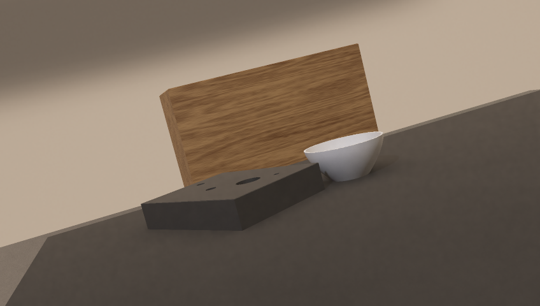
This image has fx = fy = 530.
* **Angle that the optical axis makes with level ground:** 6 deg
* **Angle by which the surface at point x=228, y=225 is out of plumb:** 0 deg
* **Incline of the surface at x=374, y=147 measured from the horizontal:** 66 deg
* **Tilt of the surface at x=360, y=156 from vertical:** 28 deg
